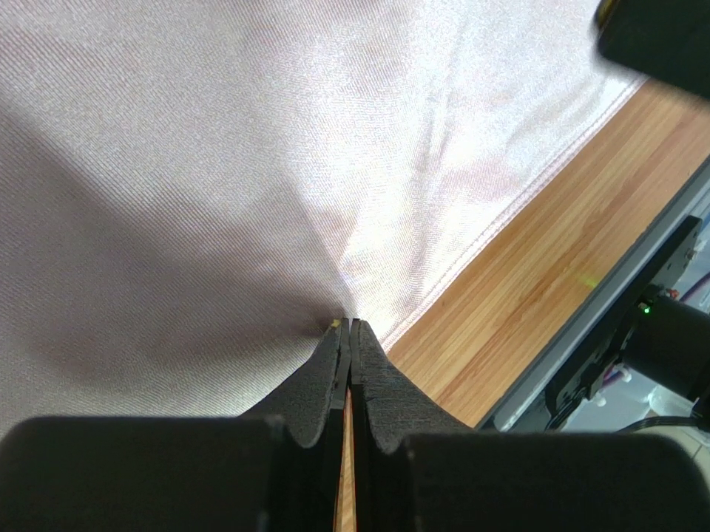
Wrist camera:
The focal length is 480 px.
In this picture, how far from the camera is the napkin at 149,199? 9.4cm
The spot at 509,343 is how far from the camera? 25.8cm
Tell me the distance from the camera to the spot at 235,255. 11.4cm
